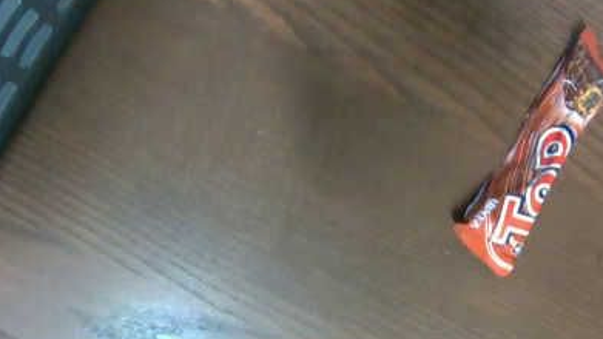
- true distance the point at (171, 305) to the point at (332, 313) (m): 0.104
- camera-to-point at (332, 313) distance (m): 0.330
- measured depth of the point at (207, 107) (m): 0.338
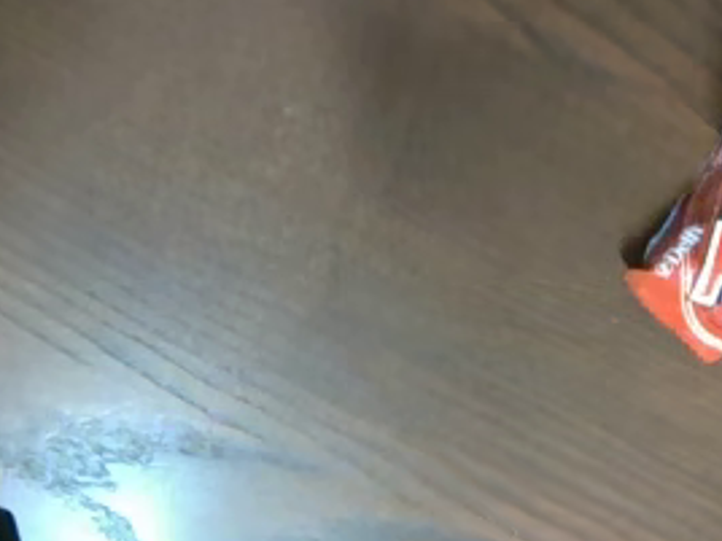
- true distance the point at (623, 367) to the point at (300, 254) (m): 0.135
- camera-to-point at (610, 41) distance (m): 0.340
- measured depth of the point at (402, 41) (m): 0.336
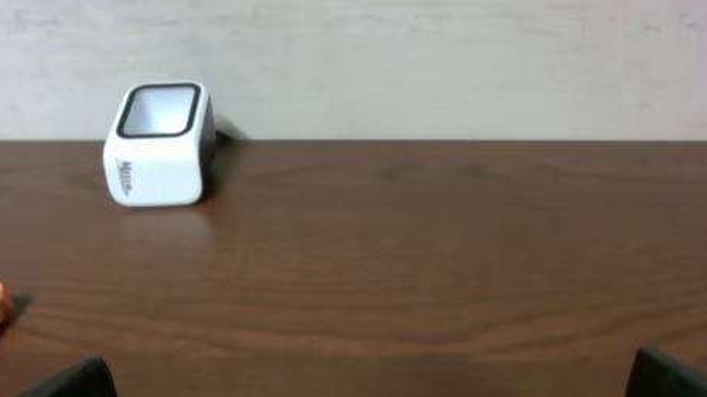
- true distance the point at (437, 124) to the point at (385, 47) (m): 0.108
- camera-to-point at (315, 203) distance (m): 0.482
- measured depth of the point at (125, 232) (m): 0.449
